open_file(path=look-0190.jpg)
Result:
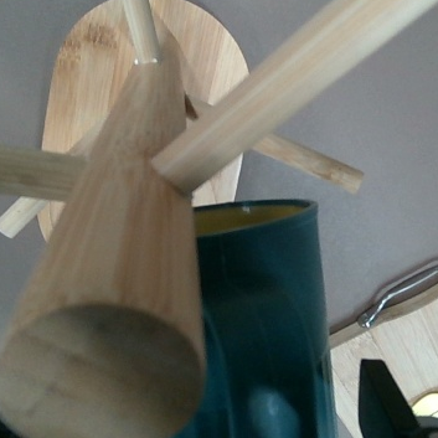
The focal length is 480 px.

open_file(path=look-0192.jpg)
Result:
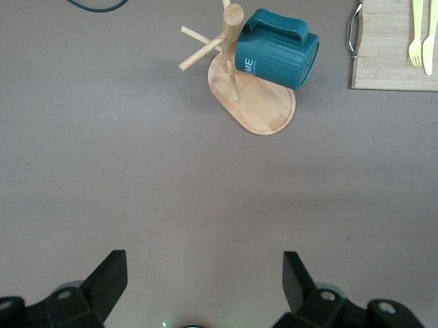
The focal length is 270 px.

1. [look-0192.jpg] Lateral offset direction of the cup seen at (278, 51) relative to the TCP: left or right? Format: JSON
{"result": "right"}
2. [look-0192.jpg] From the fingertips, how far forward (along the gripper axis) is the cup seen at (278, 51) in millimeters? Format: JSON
{"result_mm": 196}
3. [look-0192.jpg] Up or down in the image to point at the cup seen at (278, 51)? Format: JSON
{"result": "up"}
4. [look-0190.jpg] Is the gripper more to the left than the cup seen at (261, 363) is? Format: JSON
{"result": true}
